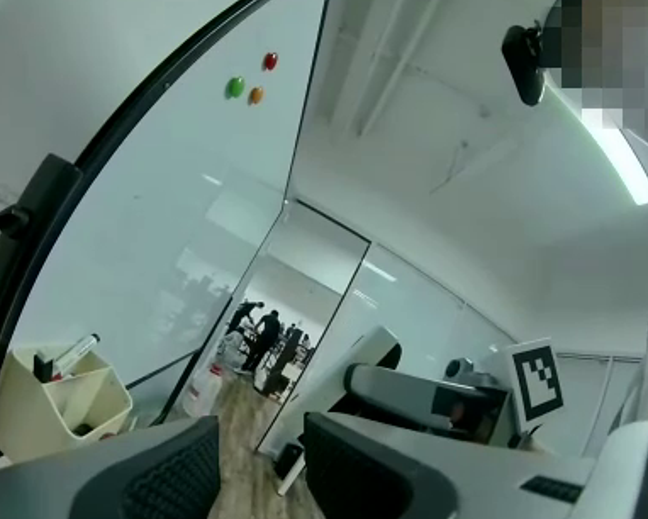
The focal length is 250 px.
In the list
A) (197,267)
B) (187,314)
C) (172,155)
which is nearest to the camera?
(172,155)

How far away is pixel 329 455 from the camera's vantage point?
8.5 cm

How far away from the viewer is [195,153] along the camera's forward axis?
308mm

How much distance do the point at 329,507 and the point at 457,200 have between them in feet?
11.223

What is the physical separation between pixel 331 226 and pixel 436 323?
1520mm

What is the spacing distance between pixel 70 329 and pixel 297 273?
301.0 centimetres

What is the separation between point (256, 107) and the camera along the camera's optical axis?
424mm

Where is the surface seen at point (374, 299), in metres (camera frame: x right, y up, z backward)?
(0.511, -0.394, -2.626)

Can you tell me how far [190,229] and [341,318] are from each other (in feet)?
7.342

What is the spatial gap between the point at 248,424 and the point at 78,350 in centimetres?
296.0

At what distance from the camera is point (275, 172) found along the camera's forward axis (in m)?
0.838

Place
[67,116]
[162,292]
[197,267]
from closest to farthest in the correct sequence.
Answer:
[67,116] → [162,292] → [197,267]

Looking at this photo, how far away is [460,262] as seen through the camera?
9.611 ft

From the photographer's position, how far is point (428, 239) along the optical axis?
2894 millimetres

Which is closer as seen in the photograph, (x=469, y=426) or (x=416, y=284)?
(x=469, y=426)

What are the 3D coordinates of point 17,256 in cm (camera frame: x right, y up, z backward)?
(-21.0, 1.1, -10.0)

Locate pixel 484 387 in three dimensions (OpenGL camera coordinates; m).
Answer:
(0.132, -0.095, -0.183)

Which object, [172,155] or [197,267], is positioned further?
[197,267]

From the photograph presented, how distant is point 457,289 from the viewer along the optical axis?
284.6cm

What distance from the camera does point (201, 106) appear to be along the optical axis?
0.265 meters

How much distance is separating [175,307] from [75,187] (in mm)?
457

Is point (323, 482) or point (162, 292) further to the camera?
point (162, 292)

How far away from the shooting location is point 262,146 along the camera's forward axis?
566mm
